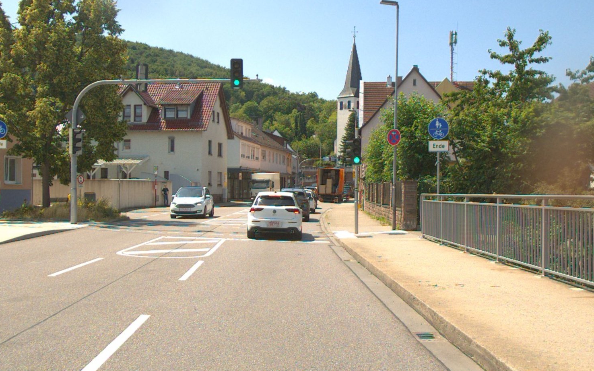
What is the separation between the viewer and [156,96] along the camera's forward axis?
65778mm

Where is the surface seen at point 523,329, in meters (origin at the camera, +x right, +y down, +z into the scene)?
(2.31, 1.40, 6.64)

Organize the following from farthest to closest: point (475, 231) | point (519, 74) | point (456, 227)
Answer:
point (519, 74) > point (456, 227) > point (475, 231)

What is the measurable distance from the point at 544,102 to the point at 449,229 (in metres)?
8.96

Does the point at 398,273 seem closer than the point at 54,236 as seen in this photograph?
Yes

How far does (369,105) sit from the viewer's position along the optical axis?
3101 inches

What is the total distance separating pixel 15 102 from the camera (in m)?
27.0

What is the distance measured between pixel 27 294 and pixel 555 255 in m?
8.07

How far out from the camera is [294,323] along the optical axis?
24.6 ft

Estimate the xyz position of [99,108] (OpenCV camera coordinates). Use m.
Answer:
(-8.51, -3.14, 27.93)

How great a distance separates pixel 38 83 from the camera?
26.8 m

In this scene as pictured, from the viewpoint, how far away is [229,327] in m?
7.22

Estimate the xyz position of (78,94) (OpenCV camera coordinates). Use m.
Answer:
(-9.57, -3.80, 28.41)

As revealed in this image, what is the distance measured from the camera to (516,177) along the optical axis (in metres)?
23.3

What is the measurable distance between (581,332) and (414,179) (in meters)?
17.6

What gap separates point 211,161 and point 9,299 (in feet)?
185

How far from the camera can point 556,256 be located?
10.5m

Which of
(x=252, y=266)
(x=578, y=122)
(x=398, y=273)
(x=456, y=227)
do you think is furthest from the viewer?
(x=578, y=122)

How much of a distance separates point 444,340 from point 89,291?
5.24 m

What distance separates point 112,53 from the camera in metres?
28.7

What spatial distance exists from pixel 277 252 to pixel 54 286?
715 cm

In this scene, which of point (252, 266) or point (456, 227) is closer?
point (252, 266)

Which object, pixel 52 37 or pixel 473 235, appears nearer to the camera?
pixel 473 235
